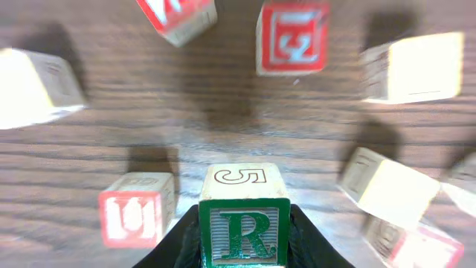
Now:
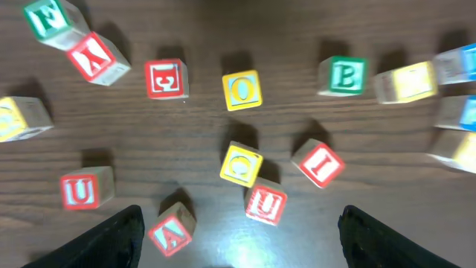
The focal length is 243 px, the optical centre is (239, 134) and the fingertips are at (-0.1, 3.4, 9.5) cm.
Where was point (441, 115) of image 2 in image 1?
out of view
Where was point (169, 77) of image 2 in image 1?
[302, 38]
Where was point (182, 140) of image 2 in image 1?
[286, 141]
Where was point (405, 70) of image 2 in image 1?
out of view
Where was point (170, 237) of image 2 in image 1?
out of view
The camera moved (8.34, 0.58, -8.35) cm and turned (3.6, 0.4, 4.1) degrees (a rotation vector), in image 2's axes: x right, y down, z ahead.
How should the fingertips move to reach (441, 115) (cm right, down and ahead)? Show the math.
Match in image 1: out of view, so can't triangulate
Estimated depth ≈ 23.3 cm
Right of the camera ≈ 19.6 cm
Down from the camera ≈ -1.9 cm
Offset = (right, down, depth) − fingertips = (19.6, -1.9, 23.3) − (-0.1, 3.4, 9.5) = (19.7, -5.3, 13.8) cm
Would closing now pinch that exact spot? no
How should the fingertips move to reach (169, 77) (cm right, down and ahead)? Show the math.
Match in image 1: (302, 38)
Lens distortion: small
Without the rotation = (302, 38) rotated by (-3.6, -0.4, -4.1) degrees = (292, 51)
Shift in x = 292 − 169 = 123 px
Pixels from centre = 292 − 239 = 53 px
Depth = (focal length × move right − pixels from centre × move ahead) / shift = (243 × 8.34 − 53 × (-8.35)) / 123 = (2026.62 − (-442.55)) / 123 = 2469.17 / 123 = 20.1 cm
Right of the camera = (x − centre x) × depth / focal length = (169 − 239) × 20.1 / 243 = -5.8 cm
Down from the camera = (y − centre y) × depth / focal length = (77 − 134) × 20.1 / 243 = -4.7 cm
Offset = (right, down, depth) − fingertips = (-5.8, -4.7, 20.1) − (-0.1, 3.4, 9.5) = (-5.7, -8.1, 10.6) cm
Would closing now pinch that exact spot? no
